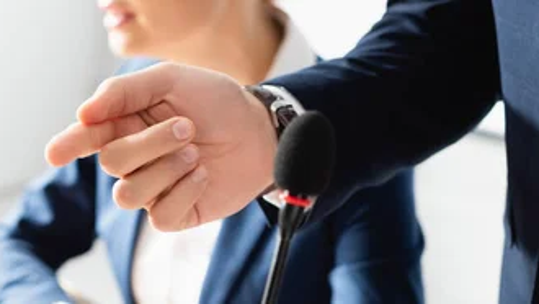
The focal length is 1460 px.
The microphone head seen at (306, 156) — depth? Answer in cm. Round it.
80 cm from the camera.
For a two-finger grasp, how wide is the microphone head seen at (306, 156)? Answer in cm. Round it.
Approximately 3 cm.
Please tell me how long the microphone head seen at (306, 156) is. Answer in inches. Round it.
I'd say 2 in.
